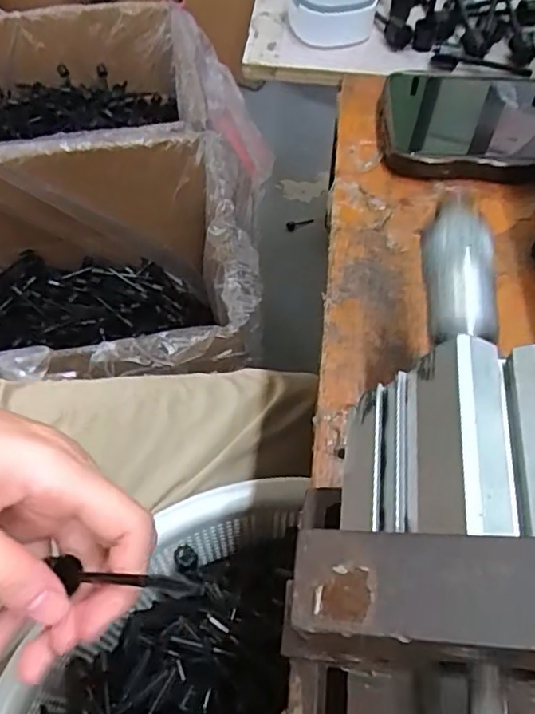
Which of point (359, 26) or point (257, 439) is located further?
point (257, 439)

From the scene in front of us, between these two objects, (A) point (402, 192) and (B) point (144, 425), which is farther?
(B) point (144, 425)

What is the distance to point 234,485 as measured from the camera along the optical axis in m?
0.411

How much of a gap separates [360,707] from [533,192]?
0.254m

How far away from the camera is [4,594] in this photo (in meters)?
0.209

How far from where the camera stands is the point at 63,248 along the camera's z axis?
834 mm

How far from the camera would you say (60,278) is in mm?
839

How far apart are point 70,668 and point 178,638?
3.24 inches

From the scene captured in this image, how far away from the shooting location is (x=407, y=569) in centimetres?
11.6

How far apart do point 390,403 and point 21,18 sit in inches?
38.60

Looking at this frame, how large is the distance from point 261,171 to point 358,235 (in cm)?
67.7

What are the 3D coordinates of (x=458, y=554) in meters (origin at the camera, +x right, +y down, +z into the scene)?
(0.037, 0.038, 0.115)

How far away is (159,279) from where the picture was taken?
886mm

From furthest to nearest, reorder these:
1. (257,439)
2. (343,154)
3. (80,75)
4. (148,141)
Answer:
(80,75), (148,141), (257,439), (343,154)

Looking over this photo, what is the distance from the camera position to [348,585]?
0.118 m

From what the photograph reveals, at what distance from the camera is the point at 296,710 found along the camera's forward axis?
0.171 meters

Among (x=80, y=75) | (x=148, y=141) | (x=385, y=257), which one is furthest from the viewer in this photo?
(x=80, y=75)

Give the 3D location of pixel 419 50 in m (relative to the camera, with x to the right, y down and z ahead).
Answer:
(0.100, -0.201, 0.381)

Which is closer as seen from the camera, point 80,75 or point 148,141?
point 148,141

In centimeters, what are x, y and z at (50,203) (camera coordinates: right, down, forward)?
(-28.3, -20.0, 77.1)

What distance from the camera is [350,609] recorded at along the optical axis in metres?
0.116

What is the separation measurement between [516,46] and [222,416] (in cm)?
31.0

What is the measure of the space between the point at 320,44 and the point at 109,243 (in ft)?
1.702
